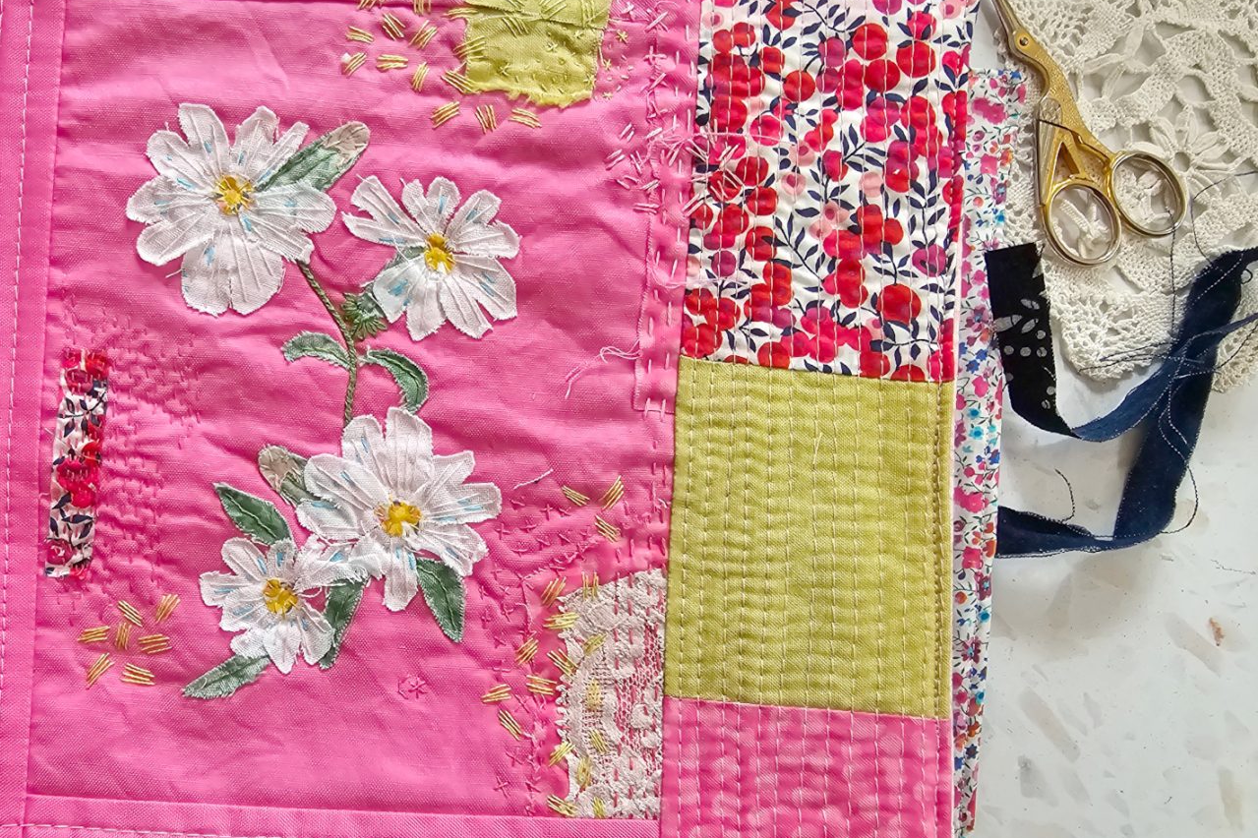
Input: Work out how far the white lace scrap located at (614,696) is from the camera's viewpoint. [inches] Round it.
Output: About 16 inches.
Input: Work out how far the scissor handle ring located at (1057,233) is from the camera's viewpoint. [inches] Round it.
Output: About 17 inches.
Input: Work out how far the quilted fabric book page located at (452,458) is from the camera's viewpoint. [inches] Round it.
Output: About 16 inches.
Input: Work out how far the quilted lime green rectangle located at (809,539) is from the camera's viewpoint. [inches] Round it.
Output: About 16 inches.
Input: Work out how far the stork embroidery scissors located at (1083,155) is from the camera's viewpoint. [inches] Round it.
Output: About 17 inches.
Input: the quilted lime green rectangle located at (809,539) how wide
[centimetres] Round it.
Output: About 7 centimetres.
